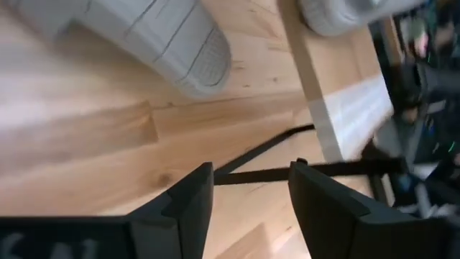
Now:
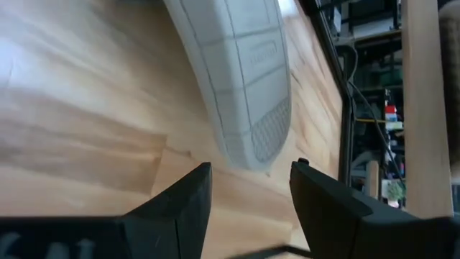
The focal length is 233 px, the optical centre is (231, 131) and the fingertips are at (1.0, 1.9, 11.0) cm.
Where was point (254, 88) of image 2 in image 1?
[176, 41]
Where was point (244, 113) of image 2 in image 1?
[176, 64]
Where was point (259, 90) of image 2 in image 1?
[182, 39]
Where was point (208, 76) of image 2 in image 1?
[140, 54]
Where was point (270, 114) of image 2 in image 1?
[203, 49]
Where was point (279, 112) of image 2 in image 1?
[211, 43]
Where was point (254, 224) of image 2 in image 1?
[253, 126]
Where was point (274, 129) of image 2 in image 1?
[214, 58]
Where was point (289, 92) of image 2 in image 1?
[214, 22]
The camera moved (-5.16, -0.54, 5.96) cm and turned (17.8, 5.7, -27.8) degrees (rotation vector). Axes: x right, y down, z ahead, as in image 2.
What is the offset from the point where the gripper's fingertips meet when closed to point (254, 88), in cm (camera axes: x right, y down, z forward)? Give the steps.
Same point in image 1: (176, 41)
Lens distortion: small
Without the rotation = (176, 41) rotated by (-17.8, -5.7, 27.8) degrees = (186, 95)
Parallax in x = 186 − 254 = -68 px
Pixels from centre = 186 − 231 = -45 px
Depth = (focal length × move right − pixels from centre × move ahead) ÷ parallax = (233 × (-5.16) − (-45) × 5.96) ÷ (-68) = (-1202.28 − (-268.2)) ÷ (-68) = -934.08 ÷ (-68) = 13.7 cm
Right of the camera = (x − centre x) × depth ÷ focal length = (254 − 231) × 13.7 ÷ 233 = 1.4 cm
Down from the camera = (y − centre y) × depth ÷ focal length = (88 − 131) × 13.7 ÷ 233 = -2.5 cm
From the fingertips = (right, down, depth) − fingertips = (1.4, -2.5, 13.7) − (1.0, 1.9, 11.0) = (0.4, -4.4, 2.7) cm
Between the fingers? no
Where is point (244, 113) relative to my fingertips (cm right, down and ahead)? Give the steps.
Same point in image 1: (176, 64)
Lens distortion: small
Without the rotation = (176, 64) rotated by (-17.8, -5.7, 27.8) degrees = (175, 112)
Parallax in x = 175 − 244 = -69 px
Pixels from centre = 175 − 231 = -56 px
Depth = (focal length × move right − pixels from centre × move ahead) ÷ parallax = (233 × (-5.16) − (-56) × 5.96) ÷ (-69) = (-1202.28 − (-333.76)) ÷ (-69) = -868.52 ÷ (-69) = 12.6 cm
Right of the camera = (x − centre x) × depth ÷ focal length = (244 − 231) × 12.6 ÷ 233 = 0.7 cm
Down from the camera = (y − centre y) × depth ÷ focal length = (113 − 131) × 12.6 ÷ 233 = -1.0 cm
From the fingertips = (right, down, depth) − fingertips = (0.7, -1.0, 12.6) − (1.0, 1.9, 11.0) = (-0.3, -2.9, 1.6) cm
Between the fingers? no
